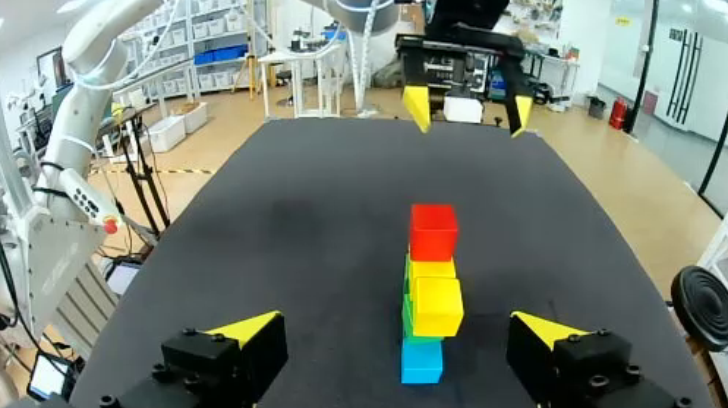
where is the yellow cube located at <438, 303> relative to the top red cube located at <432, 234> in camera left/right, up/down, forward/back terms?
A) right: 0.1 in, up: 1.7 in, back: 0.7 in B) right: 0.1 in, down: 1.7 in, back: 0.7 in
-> B
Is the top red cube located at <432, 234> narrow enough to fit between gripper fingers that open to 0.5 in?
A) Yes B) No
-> B
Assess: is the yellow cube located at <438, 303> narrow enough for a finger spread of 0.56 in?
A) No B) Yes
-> A
